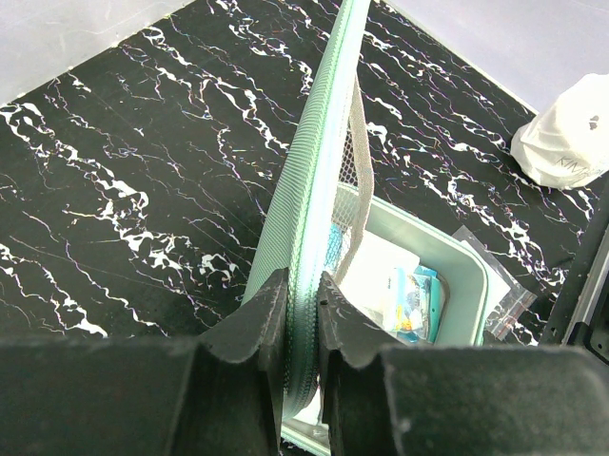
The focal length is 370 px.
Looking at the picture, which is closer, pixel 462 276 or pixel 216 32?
pixel 462 276

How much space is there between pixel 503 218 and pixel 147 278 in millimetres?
493

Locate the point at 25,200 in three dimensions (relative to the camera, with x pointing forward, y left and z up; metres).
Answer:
(0.408, 0.313, 0.034)

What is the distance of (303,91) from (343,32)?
1.348 ft

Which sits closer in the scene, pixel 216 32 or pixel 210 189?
pixel 210 189

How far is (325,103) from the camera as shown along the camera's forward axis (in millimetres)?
145

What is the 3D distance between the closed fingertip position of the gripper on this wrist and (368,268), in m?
0.274

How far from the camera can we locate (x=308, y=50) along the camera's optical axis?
591mm

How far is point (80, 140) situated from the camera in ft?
1.474

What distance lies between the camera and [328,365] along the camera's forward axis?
0.077 meters

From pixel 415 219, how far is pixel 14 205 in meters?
0.442

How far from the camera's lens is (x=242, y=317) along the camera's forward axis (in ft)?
0.309

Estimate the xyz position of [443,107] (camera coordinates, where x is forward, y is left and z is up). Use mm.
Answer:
(607, -227, 204)

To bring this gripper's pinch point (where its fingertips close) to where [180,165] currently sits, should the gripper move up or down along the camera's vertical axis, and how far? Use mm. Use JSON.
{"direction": "up", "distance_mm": 102}

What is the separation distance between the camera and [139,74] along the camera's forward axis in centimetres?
50.4

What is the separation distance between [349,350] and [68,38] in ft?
1.819

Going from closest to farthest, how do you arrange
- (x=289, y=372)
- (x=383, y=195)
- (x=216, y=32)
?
(x=289, y=372) < (x=383, y=195) < (x=216, y=32)

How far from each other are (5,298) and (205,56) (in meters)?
0.399

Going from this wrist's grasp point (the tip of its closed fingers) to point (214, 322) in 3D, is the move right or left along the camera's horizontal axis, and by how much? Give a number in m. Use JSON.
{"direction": "left", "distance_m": 0.098}

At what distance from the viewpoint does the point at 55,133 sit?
0.445m

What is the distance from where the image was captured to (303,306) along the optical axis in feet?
0.391

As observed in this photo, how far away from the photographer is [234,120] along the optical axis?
51.0 cm

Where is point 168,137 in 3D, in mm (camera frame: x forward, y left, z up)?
(477, 177, 122)

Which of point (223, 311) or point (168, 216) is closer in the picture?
point (223, 311)

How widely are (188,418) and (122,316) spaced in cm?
40.0

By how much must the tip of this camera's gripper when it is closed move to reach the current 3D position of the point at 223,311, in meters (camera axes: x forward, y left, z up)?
(0.261, 0.090, -0.069)

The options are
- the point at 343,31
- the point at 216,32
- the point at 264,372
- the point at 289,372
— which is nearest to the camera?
the point at 264,372
